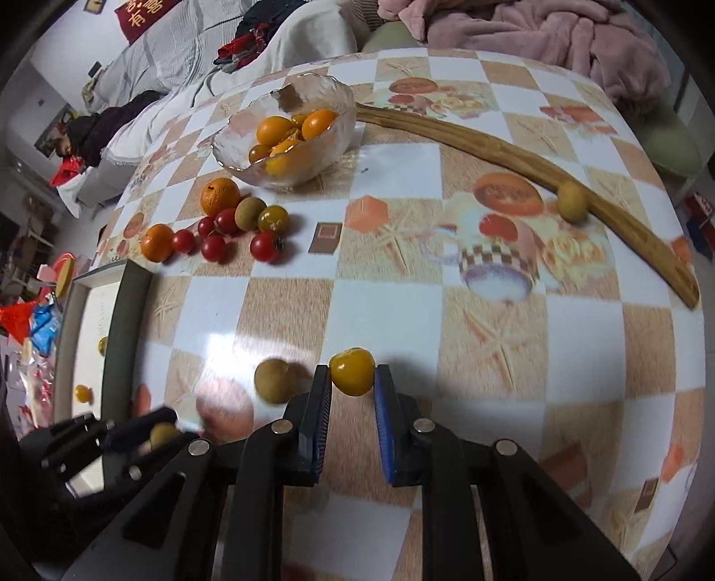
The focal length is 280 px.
* **true distance the yellow tomato located at (352, 373) to the surface at (445, 211) (m):** 0.122
* **farther from lens, the yellow tomato located at (352, 373) or the surface at (404, 408):** yellow tomato located at (352, 373)
* **farther from viewpoint the surface at (340, 423) vs the surface at (258, 170):** surface at (258, 170)
* **the surface at (445, 211) depth value (m):** 0.167
